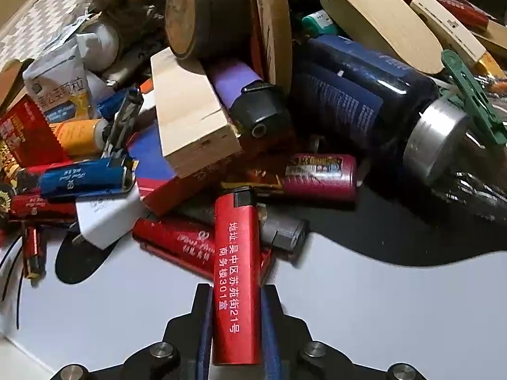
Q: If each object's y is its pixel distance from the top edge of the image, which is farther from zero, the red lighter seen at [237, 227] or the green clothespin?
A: the red lighter
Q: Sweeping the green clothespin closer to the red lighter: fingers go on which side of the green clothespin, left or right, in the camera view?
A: right
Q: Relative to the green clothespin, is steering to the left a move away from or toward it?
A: away from
